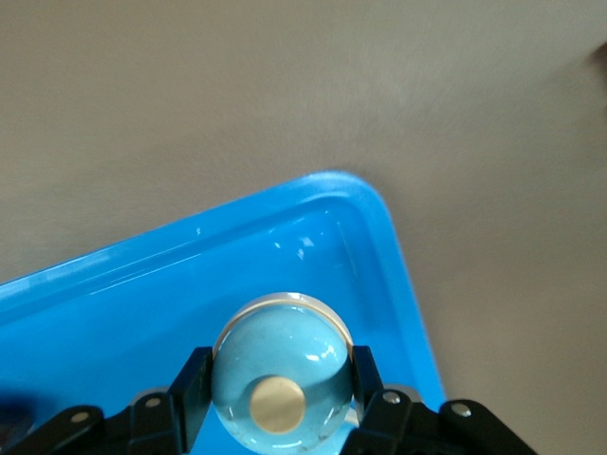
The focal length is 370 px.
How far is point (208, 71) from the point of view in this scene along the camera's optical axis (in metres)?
0.218

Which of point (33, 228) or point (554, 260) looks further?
point (554, 260)

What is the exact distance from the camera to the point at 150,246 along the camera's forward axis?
19.3 cm

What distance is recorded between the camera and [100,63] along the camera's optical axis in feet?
0.688

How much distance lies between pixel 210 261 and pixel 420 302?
0.478 ft

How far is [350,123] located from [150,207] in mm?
135

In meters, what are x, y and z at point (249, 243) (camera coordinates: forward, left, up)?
(0.232, 0.035, -0.009)

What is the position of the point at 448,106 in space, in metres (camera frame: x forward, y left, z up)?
(0.240, -0.094, 0.081)

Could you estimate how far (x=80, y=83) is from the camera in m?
0.210

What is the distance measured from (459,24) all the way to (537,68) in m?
0.063

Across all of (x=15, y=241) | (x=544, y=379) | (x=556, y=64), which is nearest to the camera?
(x=15, y=241)

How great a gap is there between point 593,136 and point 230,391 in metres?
0.290

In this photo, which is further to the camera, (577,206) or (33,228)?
(577,206)

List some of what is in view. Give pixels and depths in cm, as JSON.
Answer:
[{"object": "blue bell", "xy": [281, 382], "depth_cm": 12.8}]

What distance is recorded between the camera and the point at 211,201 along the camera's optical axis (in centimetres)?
22.8

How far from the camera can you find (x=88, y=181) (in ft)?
0.713

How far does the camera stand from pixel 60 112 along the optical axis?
21.0cm

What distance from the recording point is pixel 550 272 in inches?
10.48
